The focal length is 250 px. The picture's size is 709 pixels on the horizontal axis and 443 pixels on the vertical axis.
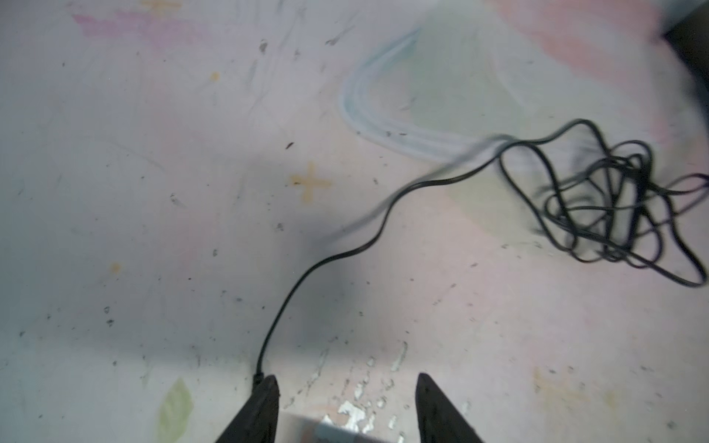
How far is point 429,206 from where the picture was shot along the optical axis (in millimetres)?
151

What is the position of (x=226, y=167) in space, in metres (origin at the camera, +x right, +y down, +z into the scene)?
(-0.069, -0.040, 0.145)

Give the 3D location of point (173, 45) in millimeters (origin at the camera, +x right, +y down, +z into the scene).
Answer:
(-103, -112, 150)

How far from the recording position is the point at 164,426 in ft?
0.423

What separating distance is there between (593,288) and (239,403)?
8.54 inches

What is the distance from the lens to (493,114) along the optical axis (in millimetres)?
160

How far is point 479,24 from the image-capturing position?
166 mm

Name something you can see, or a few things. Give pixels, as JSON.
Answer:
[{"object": "tangled cord", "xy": [635, 199]}]

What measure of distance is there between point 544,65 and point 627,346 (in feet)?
0.573

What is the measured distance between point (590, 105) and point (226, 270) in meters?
0.252

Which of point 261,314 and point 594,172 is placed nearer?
point 261,314

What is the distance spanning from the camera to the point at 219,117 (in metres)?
0.148

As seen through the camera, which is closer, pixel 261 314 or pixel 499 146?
pixel 261 314

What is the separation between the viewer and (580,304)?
0.496 ft

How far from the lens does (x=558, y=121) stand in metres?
0.163

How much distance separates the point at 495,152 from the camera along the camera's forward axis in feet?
0.516

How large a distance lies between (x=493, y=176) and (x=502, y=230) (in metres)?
0.032

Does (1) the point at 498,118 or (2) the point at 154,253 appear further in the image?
(1) the point at 498,118
